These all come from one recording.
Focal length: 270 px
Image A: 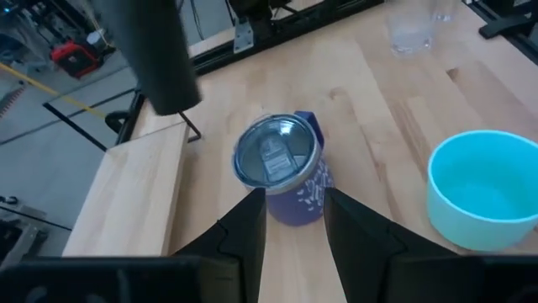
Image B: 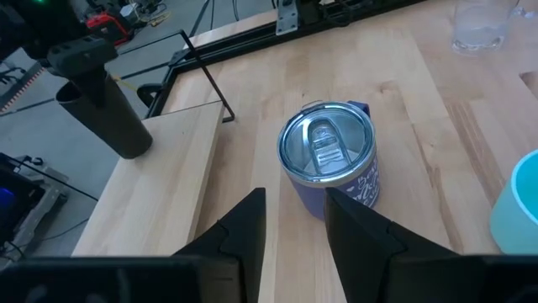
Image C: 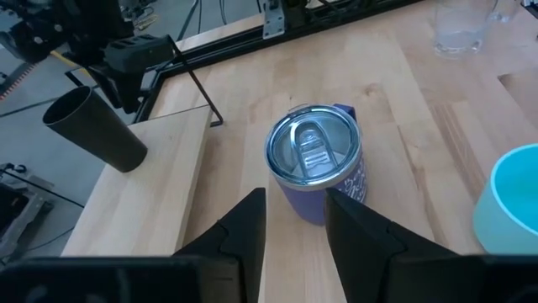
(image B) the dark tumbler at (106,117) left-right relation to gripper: Left.
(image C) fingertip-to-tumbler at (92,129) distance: 0.368 metres.
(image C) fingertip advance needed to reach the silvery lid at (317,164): 0.148 metres.
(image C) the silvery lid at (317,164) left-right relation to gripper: Right.
